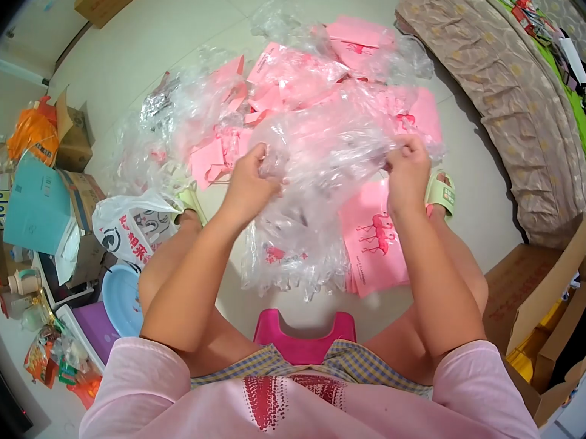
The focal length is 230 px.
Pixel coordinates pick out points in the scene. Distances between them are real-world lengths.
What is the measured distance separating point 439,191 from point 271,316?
0.677m

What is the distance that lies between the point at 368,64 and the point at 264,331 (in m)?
0.924

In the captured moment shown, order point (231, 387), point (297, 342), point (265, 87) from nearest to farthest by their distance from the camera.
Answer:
1. point (231, 387)
2. point (297, 342)
3. point (265, 87)

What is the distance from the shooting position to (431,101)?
688mm

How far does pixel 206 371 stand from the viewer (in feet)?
1.010

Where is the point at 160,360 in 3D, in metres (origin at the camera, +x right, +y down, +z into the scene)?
(-0.157, 0.163, 0.201)

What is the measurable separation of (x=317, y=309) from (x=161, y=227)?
63.8cm

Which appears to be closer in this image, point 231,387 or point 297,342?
point 231,387

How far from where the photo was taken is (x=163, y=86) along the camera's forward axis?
28.73 inches

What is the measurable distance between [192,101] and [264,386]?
749 millimetres

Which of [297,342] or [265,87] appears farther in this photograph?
[265,87]

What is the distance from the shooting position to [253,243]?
64.3cm

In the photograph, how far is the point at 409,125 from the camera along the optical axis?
27.21 inches

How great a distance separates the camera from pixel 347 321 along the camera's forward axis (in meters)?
0.698

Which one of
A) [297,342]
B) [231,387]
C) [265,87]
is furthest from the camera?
[265,87]

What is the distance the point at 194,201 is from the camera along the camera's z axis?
2.349ft

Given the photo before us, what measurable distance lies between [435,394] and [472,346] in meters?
0.073

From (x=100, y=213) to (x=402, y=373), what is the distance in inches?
38.40

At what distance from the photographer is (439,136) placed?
70.3 cm

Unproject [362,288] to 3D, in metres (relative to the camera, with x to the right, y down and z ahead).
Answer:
(0.223, 0.224, 0.706)

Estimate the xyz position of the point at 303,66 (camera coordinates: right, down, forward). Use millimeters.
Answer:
(25, -460, 586)

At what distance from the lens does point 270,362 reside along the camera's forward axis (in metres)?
0.408
